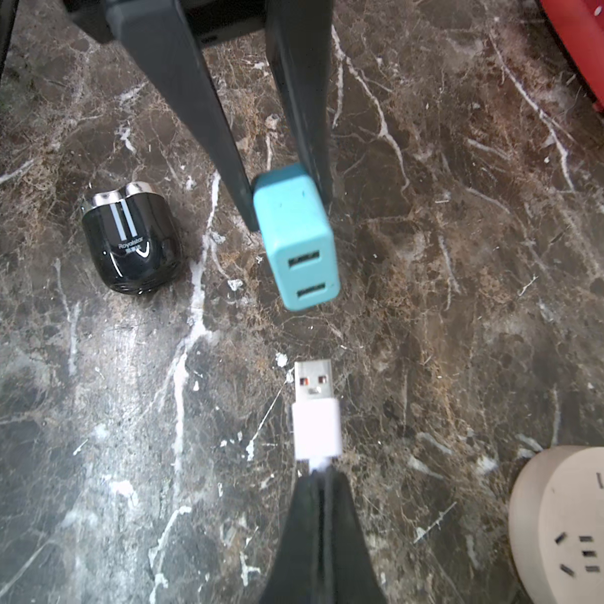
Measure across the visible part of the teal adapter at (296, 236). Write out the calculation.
True span ≈ 2.5 cm
Endpoints: (265, 246), (330, 227)
Span in the image = √((330 - 265)² + (246 - 227)²) = 68 px
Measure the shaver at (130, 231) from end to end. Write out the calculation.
True span ≈ 6.8 cm
Endpoints: (116, 189), (150, 290)
Span in the image = √((150 - 116)² + (290 - 189)²) = 107 px
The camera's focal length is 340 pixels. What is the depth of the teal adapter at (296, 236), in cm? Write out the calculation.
Distance from the camera = focal length × true span / span in the image = 340 × 2.5 / 68 = 12.5 cm
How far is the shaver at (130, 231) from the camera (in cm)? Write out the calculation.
Distance from the camera = focal length × true span / span in the image = 340 × 6.8 / 107 = 21.6 cm
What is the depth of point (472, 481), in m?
0.216
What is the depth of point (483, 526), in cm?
20.8
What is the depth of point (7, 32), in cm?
31.6
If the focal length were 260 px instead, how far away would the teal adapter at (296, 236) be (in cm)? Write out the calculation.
Distance from the camera = focal length × true span / span in the image = 260 × 2.5 / 68 = 9.6 cm
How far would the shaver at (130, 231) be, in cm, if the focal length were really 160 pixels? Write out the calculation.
Distance from the camera = focal length × true span / span in the image = 160 × 6.8 / 107 = 10.2 cm
